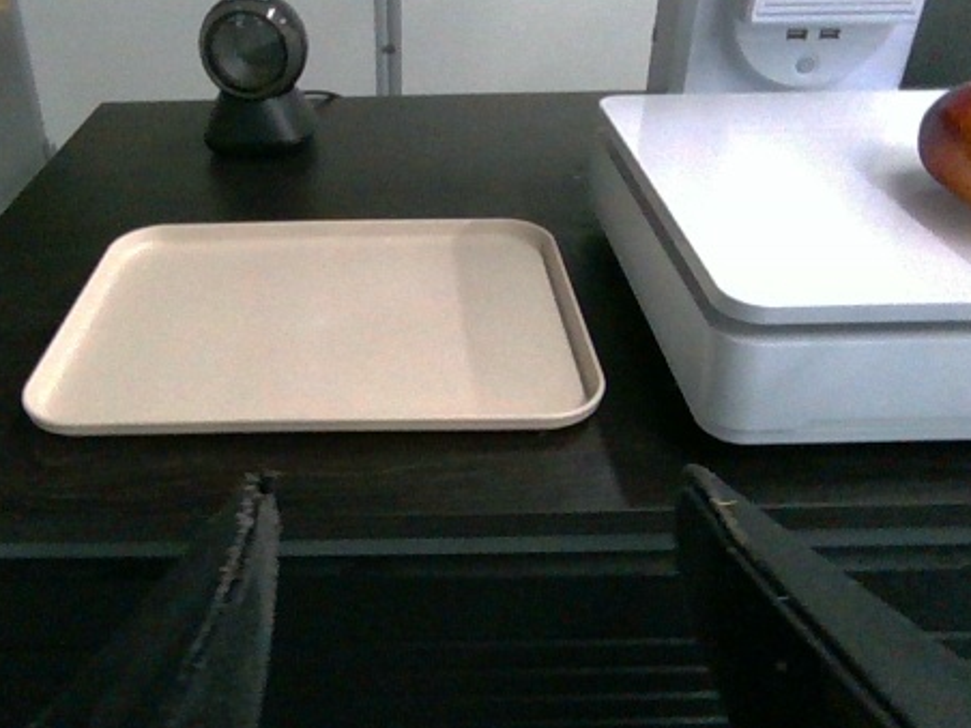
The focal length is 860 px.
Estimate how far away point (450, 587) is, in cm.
39.3
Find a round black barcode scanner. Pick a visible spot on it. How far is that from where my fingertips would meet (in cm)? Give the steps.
Where the fingertips would meet: at (470, 494), depth ~ 10.0 cm
Round black barcode scanner: at (252, 41), depth ~ 72.2 cm
Forward = object depth - fingertip depth = 72.2 - 10.0 = 62.2 cm
Right of the fingertips ~ -12.9 cm
Down from the fingertips ~ -23.9 cm
Straight-line distance = sqrt(forward**2 + right**2 + down**2) = sqrt(62.2**2 + (-12.9)**2 + (-23.9)**2) = 67.9 cm
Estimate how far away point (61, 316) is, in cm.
53.8
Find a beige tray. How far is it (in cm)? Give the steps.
Position in the image: (237, 327)
Edges: (60, 329), (580, 323)
Apparent size = sqrt((580 - 60)**2 + (329 - 323)**2) = 520 px
Actual size ~ 30.1 cm
Distance from the camera = focal length * actual size / apparent size = 860 * 30.1 / 520 = 49.8 cm
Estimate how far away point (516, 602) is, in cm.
39.6
